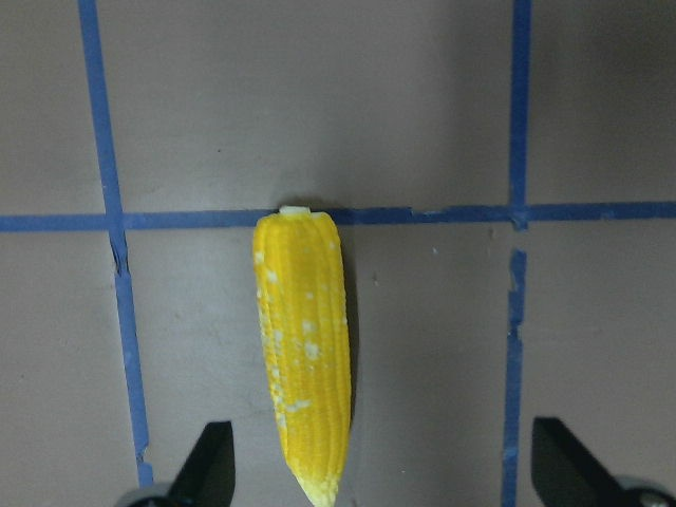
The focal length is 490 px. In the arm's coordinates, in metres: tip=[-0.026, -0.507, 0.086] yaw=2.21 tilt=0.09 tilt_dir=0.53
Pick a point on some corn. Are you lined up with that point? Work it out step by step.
Corn: at (297, 242)
Where the gripper would land: (364, 315)
Offset right in the image: about -0.035 m
Offset up in the image: about 0.046 m
Image right, in the arm's axes = (cos(yaw), sin(yaw)) = (cos(2.21), sin(2.21)) = (-0.597, 0.803)
Image up, in the arm's axes = (-sin(yaw), cos(yaw)) = (-0.803, -0.597)
Move = offset right * image right + offset up * image up = -0.035 * (-0.597, 0.803) + 0.046 * (-0.803, -0.597) = (-0.016, -0.056) m
New position = tip + move = (-0.026, -0.507) + (-0.016, -0.056) = (-0.042, -0.563) m
Length of the move = sqrt((-0.016)^2 + (-0.056)^2) = 0.058 m
Lined up (within 0.02 m)? 0.058 >= 0.02, so no
